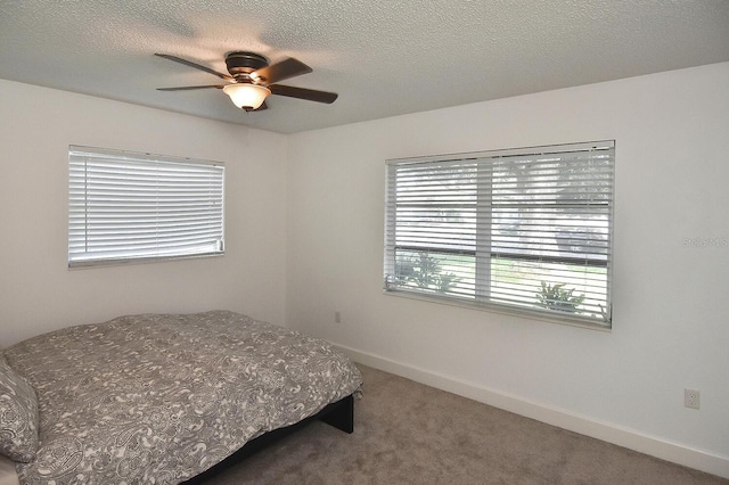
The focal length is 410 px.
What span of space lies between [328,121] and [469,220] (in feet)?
5.71

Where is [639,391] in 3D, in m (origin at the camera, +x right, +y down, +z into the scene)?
(1.80, 0.97, 2.66)

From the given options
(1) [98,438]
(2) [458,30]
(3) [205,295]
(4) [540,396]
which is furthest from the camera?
(3) [205,295]

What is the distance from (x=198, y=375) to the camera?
2.26 meters

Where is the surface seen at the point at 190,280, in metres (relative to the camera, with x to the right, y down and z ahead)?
(-1.71, 0.38, 4.00)

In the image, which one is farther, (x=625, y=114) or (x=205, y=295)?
(x=205, y=295)

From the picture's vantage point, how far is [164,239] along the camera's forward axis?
3.80 m

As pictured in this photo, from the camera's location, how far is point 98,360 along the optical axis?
2486mm

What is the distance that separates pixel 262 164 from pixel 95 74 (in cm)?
195

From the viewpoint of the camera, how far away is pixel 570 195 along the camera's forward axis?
2.88 metres

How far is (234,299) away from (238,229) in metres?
0.76

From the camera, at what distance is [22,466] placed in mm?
1545

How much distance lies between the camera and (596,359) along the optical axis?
9.25 ft

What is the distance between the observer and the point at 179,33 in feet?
6.89

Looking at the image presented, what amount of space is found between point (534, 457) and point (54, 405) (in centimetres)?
269

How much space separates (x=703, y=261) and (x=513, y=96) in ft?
5.48

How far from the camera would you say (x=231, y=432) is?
2113 mm

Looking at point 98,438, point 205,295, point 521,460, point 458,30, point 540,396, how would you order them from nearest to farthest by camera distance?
point 98,438, point 458,30, point 521,460, point 540,396, point 205,295

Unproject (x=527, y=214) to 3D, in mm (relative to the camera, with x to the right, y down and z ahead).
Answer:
(1236, -211, 3076)

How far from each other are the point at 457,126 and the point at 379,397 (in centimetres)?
236

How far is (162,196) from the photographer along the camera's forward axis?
3.77 m

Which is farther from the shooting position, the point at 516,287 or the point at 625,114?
the point at 516,287

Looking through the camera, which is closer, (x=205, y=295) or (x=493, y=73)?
(x=493, y=73)
